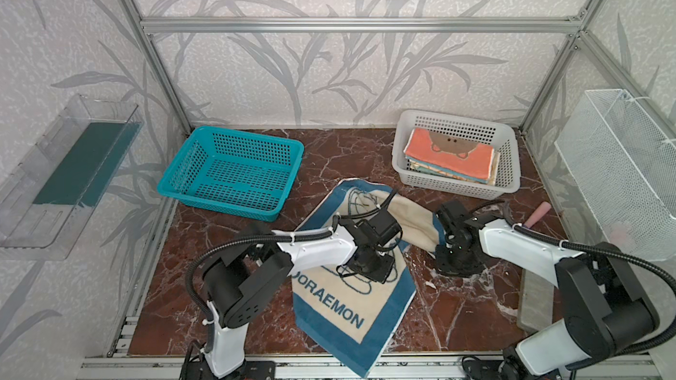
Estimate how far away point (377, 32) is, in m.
1.021
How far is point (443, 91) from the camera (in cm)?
118.7
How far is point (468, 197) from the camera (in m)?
1.059
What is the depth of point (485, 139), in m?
1.153
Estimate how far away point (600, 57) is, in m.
0.896
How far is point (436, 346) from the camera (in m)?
0.807
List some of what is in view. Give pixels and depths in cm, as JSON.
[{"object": "brown red bear towel", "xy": [464, 152], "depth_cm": 110.7}, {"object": "white plastic basket", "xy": [477, 158], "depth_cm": 109.4}, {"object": "teal plastic basket", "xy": [221, 171], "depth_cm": 113.0}, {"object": "white wire mesh basket", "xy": [660, 208], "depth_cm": 61.7}]
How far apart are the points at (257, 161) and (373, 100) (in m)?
0.437
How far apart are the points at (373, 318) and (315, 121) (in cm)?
70.1
